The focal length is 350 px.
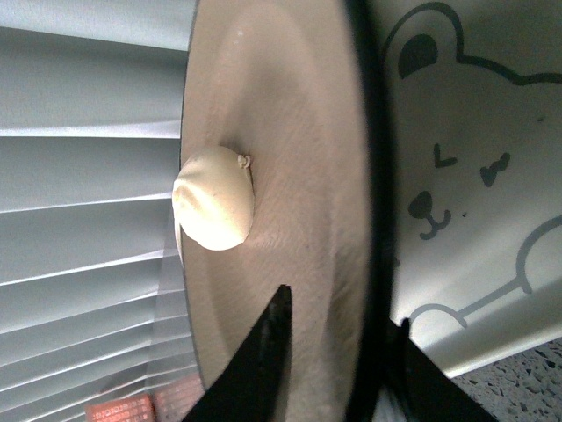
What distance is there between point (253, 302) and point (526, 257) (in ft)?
0.432

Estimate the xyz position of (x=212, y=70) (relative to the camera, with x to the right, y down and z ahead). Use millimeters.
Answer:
(-39, -82, 197)

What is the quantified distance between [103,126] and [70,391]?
94.7cm

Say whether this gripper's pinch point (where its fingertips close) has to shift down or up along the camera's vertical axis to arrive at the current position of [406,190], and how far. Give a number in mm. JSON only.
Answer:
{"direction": "up", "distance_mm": 32}

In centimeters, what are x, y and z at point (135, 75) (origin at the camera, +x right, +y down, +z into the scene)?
(-15.8, -15.2, 37.7)

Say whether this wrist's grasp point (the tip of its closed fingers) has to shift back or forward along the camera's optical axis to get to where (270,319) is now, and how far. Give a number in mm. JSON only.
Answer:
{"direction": "back", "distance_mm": 20}

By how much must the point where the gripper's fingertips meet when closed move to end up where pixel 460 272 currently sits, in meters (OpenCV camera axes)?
(0.050, -0.004, 0.013)

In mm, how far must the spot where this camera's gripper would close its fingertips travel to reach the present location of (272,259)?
74

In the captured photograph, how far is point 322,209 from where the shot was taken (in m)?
0.133

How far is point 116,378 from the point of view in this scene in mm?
1075

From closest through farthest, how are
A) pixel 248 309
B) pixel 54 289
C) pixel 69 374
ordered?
pixel 248 309 → pixel 54 289 → pixel 69 374

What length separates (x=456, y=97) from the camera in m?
0.109

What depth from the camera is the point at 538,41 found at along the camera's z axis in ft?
0.288

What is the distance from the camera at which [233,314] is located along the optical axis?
0.206 m

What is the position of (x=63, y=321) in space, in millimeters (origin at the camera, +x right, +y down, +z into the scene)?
(-435, 212, 693)

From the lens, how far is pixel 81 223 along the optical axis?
54.3 centimetres

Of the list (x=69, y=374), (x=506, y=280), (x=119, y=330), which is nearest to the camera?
(x=506, y=280)

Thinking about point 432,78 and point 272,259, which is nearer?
point 432,78

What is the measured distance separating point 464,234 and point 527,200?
21 millimetres

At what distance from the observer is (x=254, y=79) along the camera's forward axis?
16.8cm

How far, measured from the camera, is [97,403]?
3.411 feet

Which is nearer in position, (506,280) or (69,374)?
(506,280)

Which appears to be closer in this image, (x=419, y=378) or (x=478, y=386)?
(x=419, y=378)

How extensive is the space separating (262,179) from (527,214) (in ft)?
0.371

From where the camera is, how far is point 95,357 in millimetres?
881

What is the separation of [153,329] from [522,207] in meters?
0.943
